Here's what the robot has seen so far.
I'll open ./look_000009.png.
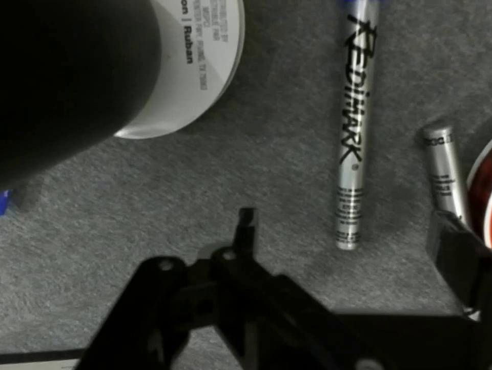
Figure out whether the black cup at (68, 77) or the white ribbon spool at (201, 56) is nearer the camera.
The black cup.

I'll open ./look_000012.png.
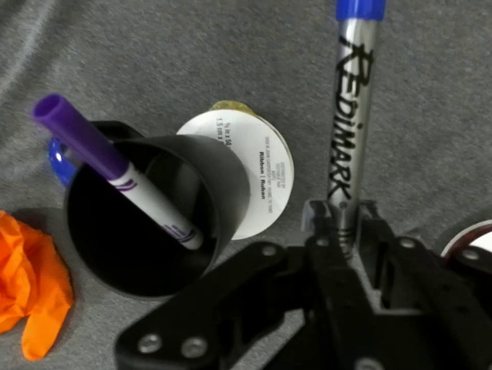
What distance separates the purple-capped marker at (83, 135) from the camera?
6.5 inches.

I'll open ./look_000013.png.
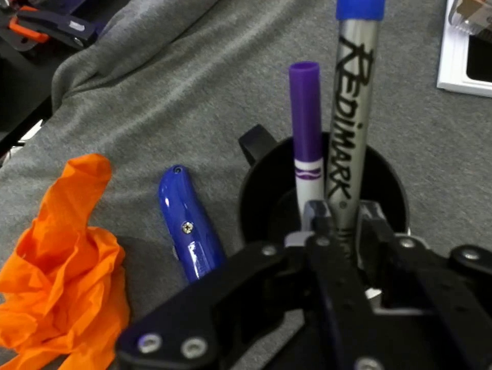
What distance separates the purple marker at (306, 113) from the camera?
6.8 inches.

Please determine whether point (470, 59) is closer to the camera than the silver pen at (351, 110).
No.

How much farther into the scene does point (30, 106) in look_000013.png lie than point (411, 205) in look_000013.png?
3.2 inches.

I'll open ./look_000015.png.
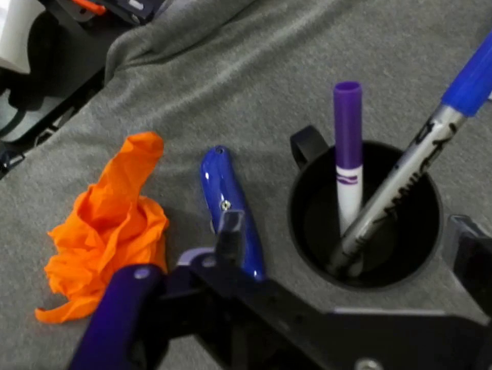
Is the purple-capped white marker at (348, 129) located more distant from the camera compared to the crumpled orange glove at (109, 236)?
No.

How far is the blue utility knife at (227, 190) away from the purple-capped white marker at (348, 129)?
6.5 inches.

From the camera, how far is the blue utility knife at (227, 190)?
13.1 inches.

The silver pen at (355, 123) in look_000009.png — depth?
7.0 inches.

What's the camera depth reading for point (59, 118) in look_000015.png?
15.8 inches.

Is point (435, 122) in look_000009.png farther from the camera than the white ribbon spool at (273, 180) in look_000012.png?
No.

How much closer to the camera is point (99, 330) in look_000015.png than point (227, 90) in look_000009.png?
4.0 inches.

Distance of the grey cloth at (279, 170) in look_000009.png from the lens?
7.9 inches.

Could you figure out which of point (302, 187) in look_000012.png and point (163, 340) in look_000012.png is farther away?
Point (302, 187) in look_000012.png.

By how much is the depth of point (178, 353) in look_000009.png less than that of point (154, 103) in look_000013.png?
9.9 inches.

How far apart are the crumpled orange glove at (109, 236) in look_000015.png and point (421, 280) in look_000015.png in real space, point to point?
10.0 inches.

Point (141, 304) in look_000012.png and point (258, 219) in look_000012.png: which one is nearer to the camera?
Point (258, 219) in look_000012.png.

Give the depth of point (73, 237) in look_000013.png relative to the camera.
10.7 inches.

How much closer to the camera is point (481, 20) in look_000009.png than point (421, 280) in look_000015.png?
5.3 inches.

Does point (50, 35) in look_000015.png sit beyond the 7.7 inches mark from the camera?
Yes.

